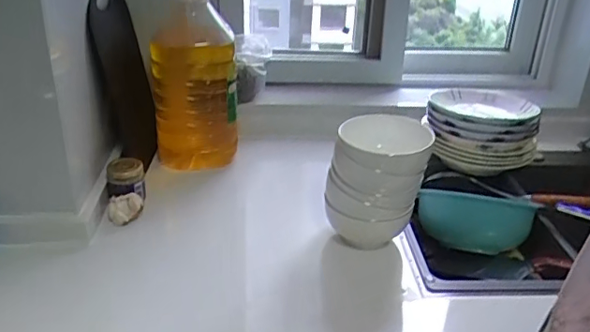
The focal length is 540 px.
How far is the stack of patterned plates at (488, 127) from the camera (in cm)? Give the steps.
Edge pixels: (421, 122), (540, 122)
True span ≈ 22.0 cm
Apparent span = 540 − 421 = 119 px
Distance from the camera = focal length × true span ÷ apparent span = 540 × 22.0 ÷ 119 = 99.8 cm
